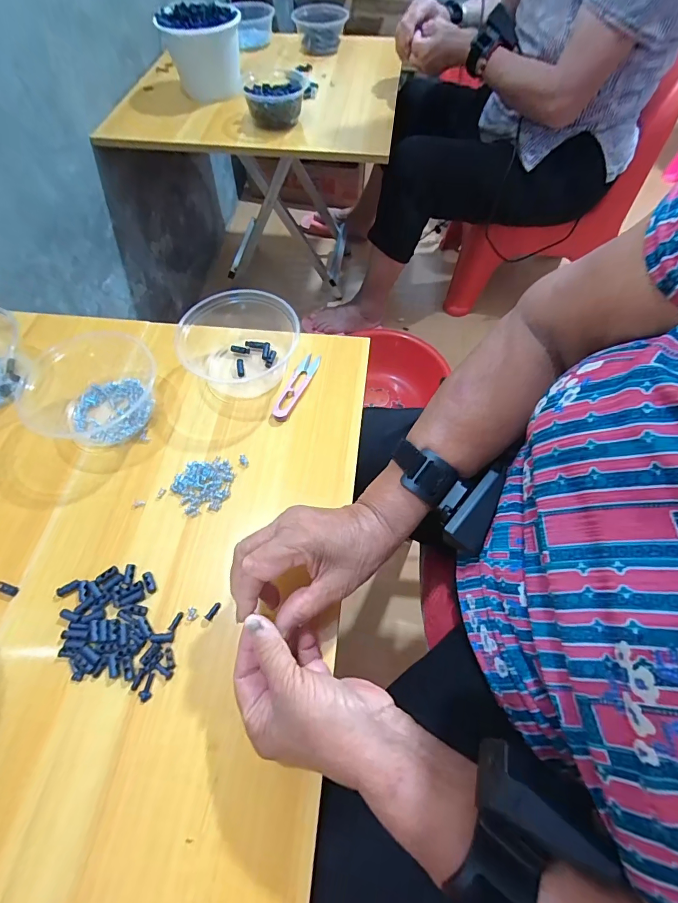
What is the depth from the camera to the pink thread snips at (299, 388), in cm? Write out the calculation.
Edges: (315, 357), (277, 421)
Real span across the line of sight: about 9.1 cm
Span in pixels = sqrt((315 - 277)^2 + (421 - 357)^2) = 74 px
Focal length: about 390 px
Distance = focal length * real span / span in pixels = 390 * 9.1 / 74 = 48.0 cm
